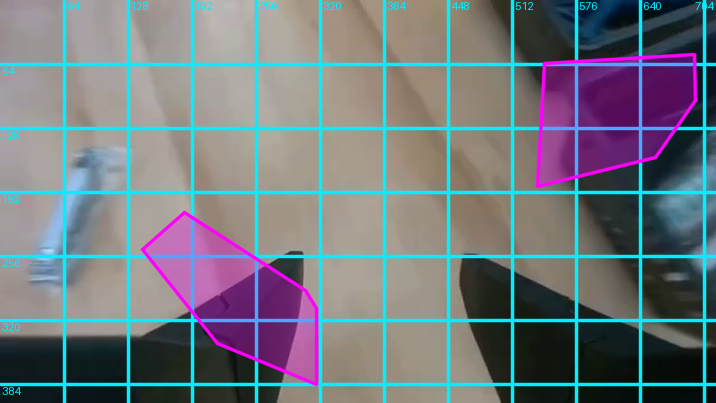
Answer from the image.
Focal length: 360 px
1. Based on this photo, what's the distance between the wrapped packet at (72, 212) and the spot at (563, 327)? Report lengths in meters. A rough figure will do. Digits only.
0.24
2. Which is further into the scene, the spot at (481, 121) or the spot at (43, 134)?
spot at (43, 134)
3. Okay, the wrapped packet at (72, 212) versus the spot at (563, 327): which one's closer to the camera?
spot at (563, 327)
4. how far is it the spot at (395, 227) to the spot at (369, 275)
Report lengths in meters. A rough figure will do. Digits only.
0.03
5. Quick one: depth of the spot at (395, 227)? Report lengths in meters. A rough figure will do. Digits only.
0.18
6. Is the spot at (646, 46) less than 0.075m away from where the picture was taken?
No.
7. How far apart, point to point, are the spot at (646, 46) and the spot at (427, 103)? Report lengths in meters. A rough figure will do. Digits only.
0.09
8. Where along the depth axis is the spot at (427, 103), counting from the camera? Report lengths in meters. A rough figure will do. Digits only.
0.20
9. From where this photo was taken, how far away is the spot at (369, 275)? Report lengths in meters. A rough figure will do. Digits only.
0.18
